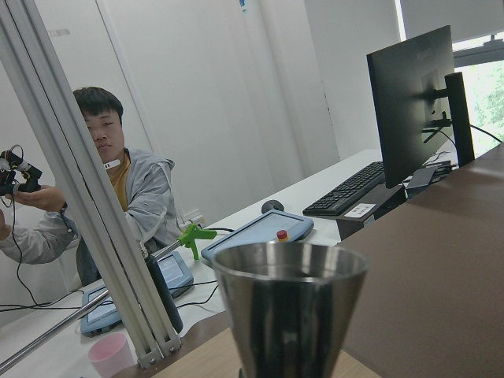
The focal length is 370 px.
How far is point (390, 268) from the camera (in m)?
0.635
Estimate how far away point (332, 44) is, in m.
2.257
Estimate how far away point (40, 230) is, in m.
1.300
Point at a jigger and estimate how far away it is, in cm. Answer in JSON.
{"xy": [289, 293], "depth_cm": 19.1}
